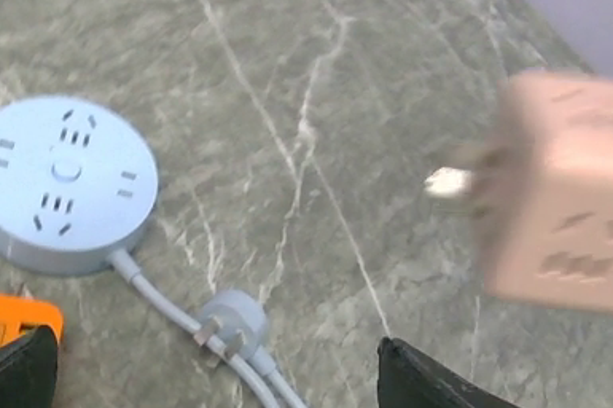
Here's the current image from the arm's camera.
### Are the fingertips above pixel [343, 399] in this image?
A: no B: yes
B: yes

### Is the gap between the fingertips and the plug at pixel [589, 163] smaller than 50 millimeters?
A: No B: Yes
A: No

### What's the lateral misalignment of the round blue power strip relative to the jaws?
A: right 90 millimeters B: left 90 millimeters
B: left 90 millimeters

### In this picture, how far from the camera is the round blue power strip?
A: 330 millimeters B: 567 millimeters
A: 330 millimeters

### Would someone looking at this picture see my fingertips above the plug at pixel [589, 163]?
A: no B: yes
A: no

